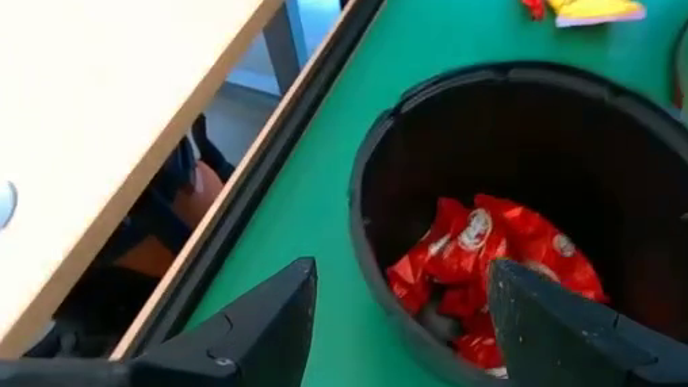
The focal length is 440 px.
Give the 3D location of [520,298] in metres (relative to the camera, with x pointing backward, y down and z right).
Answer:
(-0.085, 0.021, 0.034)

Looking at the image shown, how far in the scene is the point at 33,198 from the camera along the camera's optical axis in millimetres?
359

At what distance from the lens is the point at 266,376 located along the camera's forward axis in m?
0.07

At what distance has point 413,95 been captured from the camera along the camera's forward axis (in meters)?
0.24

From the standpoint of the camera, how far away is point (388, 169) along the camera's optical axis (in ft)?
0.85

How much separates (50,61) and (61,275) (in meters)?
0.24

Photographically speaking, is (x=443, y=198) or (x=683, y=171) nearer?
(x=683, y=171)

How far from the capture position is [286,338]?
7.9 cm

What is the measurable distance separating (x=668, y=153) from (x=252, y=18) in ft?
1.27

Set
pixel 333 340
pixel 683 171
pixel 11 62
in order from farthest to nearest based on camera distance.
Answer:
pixel 11 62 → pixel 333 340 → pixel 683 171

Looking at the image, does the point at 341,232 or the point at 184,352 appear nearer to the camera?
the point at 184,352

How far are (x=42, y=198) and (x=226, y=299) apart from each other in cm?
18.0

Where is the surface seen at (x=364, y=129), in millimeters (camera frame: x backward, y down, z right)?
(-397, -58, 19)

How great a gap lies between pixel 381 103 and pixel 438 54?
0.08 metres

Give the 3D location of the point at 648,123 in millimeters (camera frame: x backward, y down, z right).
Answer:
(-228, -37, 160)

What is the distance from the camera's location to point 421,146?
0.28m

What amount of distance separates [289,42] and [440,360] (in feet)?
4.01

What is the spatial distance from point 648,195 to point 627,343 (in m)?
0.22

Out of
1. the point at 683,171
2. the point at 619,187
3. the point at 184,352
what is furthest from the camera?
the point at 619,187

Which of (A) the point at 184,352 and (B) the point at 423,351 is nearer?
(A) the point at 184,352

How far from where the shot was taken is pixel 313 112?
409mm

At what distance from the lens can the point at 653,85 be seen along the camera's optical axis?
0.40 metres

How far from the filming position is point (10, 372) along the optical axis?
3.6 cm
